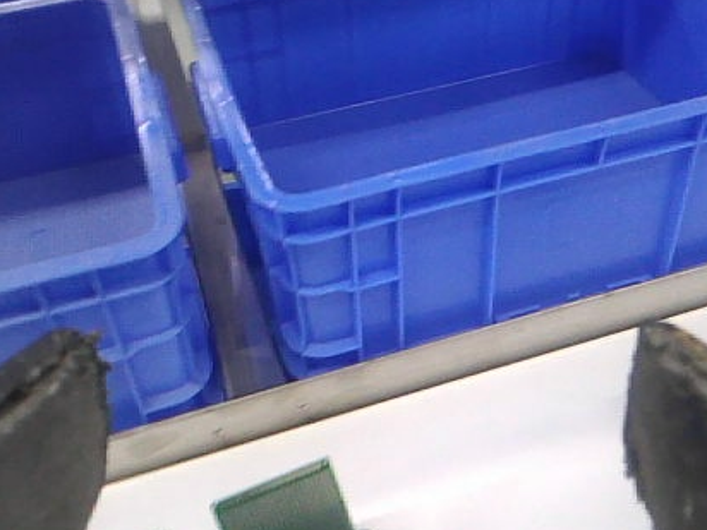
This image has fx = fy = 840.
Q: Depth of the spot at pixel (6, 445) from the viewer? Write numbers in words.
A: nine centimetres
Q: Depth of the spot at pixel (318, 203) from the viewer? Write numbers in words.
A: forty-six centimetres
Q: Tell me how far it is between the spot at pixel (318, 203) and the spot at pixel (671, 283). Write numbers in words.
A: twenty-nine centimetres
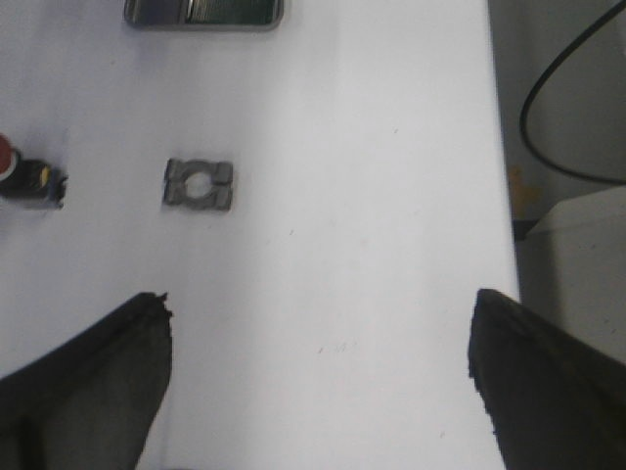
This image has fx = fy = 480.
Q: Depth of the spot at pixel (14, 189) from the viewer? Write numbers in words.
A: thirty-five centimetres
Q: Depth of the spot at pixel (228, 101) from the viewer? Write numbers in words.
A: forty-one centimetres
Q: Tell me how far it is between the spot at pixel (96, 383) and the spot at pixel (14, 189). Write numbers in words.
A: thirty-three centimetres
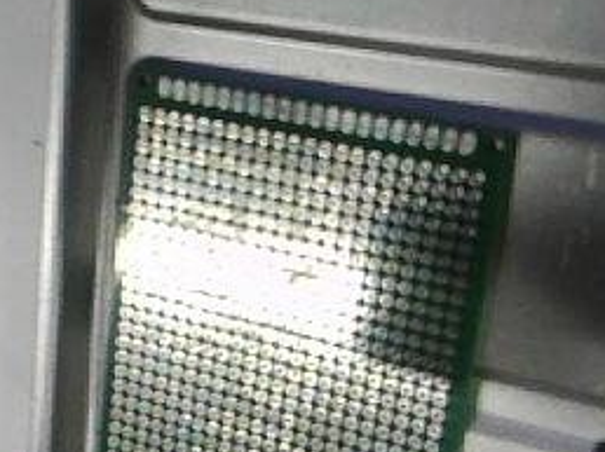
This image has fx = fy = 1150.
Q: Depth of the spot at pixel (179, 382) from the viewer? Write numbers in words.
A: nineteen centimetres
Q: Depth of the spot at pixel (12, 268) from the viewer? Write numbers in words.
A: twenty centimetres
Q: Tell me how far it is between the spot at pixel (5, 403) and the spot at pixel (472, 153). Write numbers in words.
A: ten centimetres
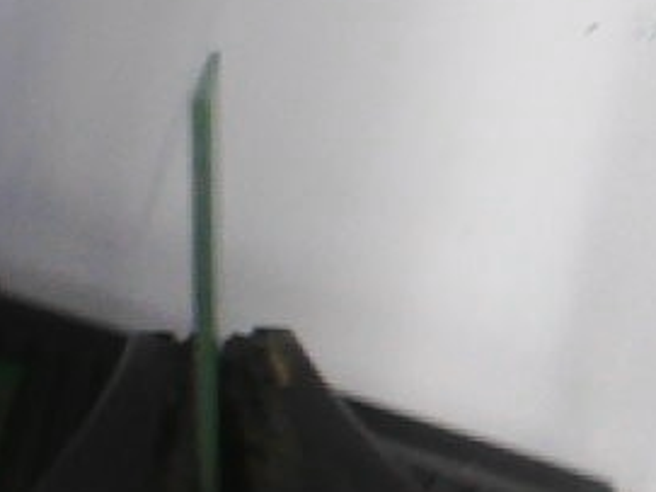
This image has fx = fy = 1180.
Q: Depth of the spot at pixel (415, 110) from the viewer? Write numbers in words.
A: thirty-four centimetres
Q: Depth of the spot at pixel (403, 267) from the viewer? Write numbers in words.
A: thirty-three centimetres
Q: Tell me how far it is between the spot at pixel (649, 461) and the spot at pixel (403, 267). Write numbers in words.
A: eight centimetres
